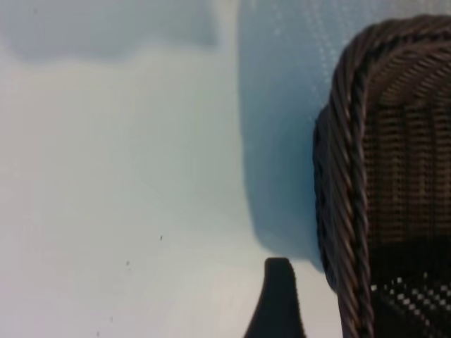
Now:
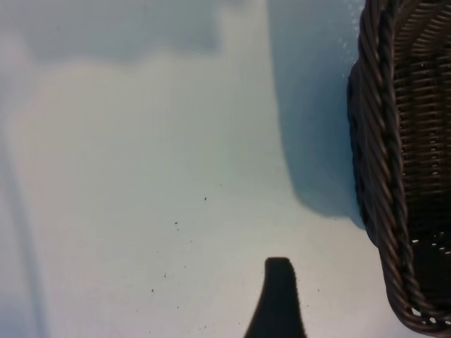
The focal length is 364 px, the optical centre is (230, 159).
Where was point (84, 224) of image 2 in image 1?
[27, 260]
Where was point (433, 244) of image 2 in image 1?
[391, 290]
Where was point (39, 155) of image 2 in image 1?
out of view
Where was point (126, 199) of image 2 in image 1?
[77, 234]
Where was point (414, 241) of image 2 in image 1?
[373, 290]
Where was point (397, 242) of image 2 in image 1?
[358, 303]
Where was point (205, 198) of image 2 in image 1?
[163, 236]
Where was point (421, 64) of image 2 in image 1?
[389, 112]
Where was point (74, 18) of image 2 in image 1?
[33, 37]
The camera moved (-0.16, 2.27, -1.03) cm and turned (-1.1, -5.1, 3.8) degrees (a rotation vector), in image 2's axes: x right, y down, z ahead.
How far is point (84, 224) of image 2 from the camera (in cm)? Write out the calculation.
Match in image 1: (27, 260)
Lens distortion: small
Without the rotation = (27, 260) rotated by (1.1, 5.1, -3.8) degrees = (75, 260)
Disparity in y = 260 - 224 = 36 px
Pixels from centre = 260 - 159 = 101 px
Depth = (focal length * move down - pixels from centre * move ahead) / disparity = (364 * 2.27 - 101 * (-1.03)) / 36 = (826.28 - (-104.03)) / 36 = 930.31 / 36 = 25.8 cm
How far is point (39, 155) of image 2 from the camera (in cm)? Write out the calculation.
Match in image 1: out of view, so can't triangulate
Depth by eye ≈ 25.7 cm
